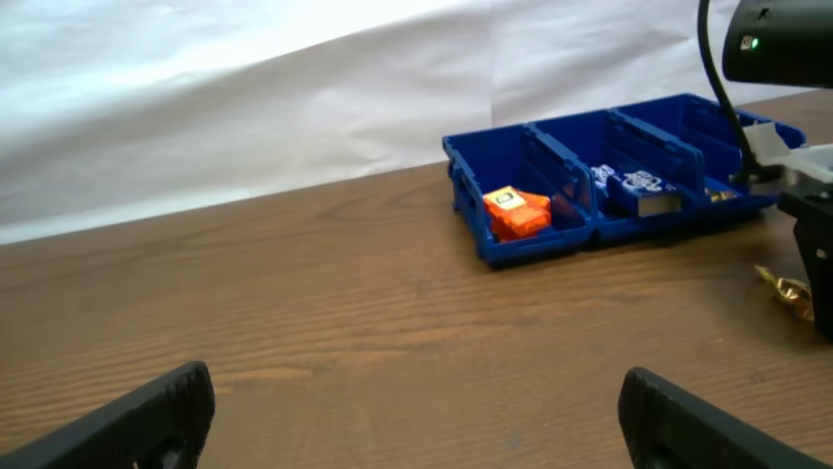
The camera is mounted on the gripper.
| the blue-wrapped candies located at (639, 183) left or right of hand | Right |
| sideways alignment to the tray located at (522, 250) | Right by 9 cm |
| lateral move to align with the orange candies located at (516, 213) | Right by 8 cm |
| fingertips to the gold candy located at (785, 289) | 36 cm |
